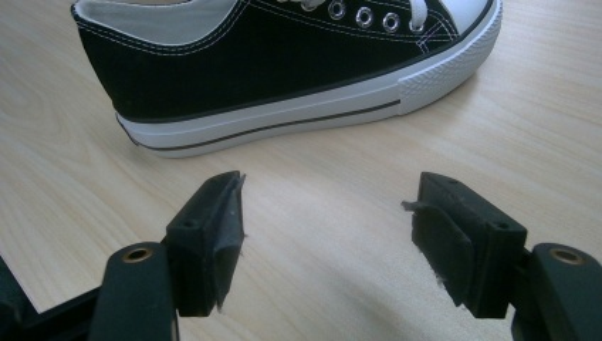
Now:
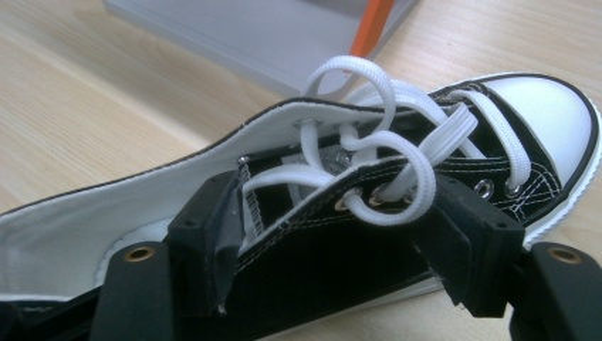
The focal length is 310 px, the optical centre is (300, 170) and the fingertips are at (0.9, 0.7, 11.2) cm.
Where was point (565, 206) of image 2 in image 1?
[462, 47]
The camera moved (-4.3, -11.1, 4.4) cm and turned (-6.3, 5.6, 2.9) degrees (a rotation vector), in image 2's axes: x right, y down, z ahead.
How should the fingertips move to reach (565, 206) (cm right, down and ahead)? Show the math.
Same point in image 1: (462, 47)
Lens distortion: small
With the camera's turn undone = (462, 47) rotated by (6.3, -5.6, -2.9) degrees = (425, 5)
Parallax in y = 5 - 206 = -201 px
Pixels from centre = 5 - 170 = -165 px
Depth = (focal length · move down - pixels from centre · move ahead) / parallax = (310 · (-11.1) - (-165) · 4.4) / (-201) = (-3441 - (-726)) / (-201) = -2715 / (-201) = 13.5 cm
Right of the camera ≈ 11.7 cm
Down from the camera ≈ 1.6 cm
Offset = (right, down, depth) - fingertips = (11.7, 1.6, 13.5) - (0.9, 0.7, 11.2) = (10.8, 0.9, 2.3) cm
If I closed now, would that point be between the fingertips? no
